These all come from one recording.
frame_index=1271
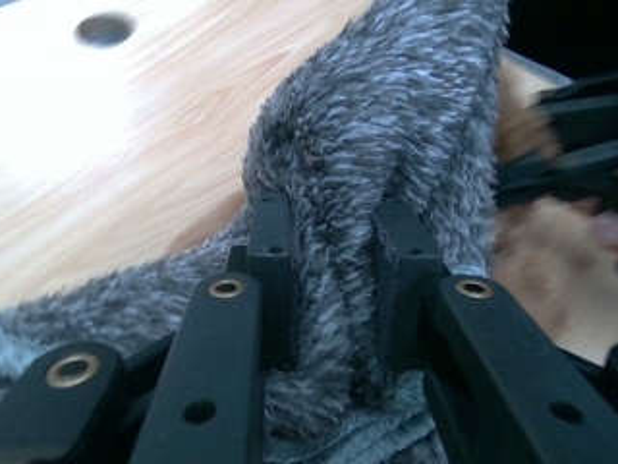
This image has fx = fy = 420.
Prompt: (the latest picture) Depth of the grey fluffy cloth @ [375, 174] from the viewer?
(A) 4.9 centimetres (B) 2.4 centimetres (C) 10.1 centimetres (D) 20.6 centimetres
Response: C

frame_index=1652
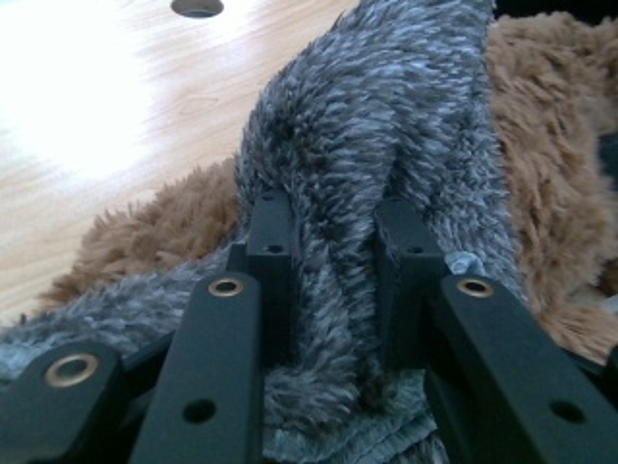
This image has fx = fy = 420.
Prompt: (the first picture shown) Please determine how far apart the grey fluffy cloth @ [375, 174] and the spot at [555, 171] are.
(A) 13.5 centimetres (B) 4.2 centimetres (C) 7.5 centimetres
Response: A

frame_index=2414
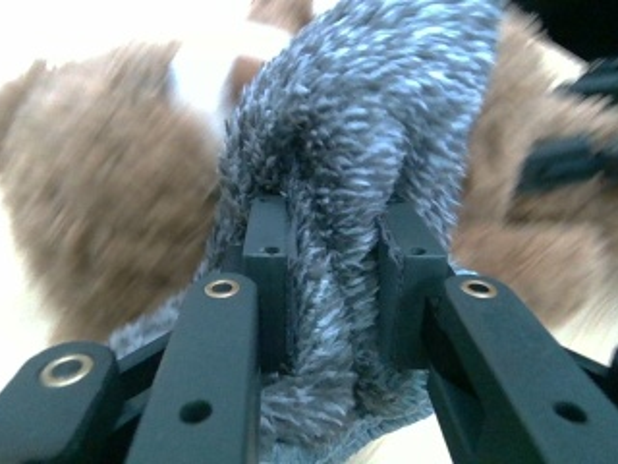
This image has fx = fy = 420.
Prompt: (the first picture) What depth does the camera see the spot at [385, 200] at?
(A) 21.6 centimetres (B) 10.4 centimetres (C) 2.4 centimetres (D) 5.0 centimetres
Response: B

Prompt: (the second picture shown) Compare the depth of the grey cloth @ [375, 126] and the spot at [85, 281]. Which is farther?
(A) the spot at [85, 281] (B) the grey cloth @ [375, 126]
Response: A

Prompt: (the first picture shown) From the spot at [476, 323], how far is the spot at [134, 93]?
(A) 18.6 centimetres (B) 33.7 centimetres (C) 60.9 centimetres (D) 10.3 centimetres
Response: B

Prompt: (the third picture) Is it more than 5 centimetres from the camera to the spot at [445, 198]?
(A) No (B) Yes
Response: B

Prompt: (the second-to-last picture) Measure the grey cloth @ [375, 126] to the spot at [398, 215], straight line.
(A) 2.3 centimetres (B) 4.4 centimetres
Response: A

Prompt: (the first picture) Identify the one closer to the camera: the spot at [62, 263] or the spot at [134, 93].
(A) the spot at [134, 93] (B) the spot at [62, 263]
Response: B

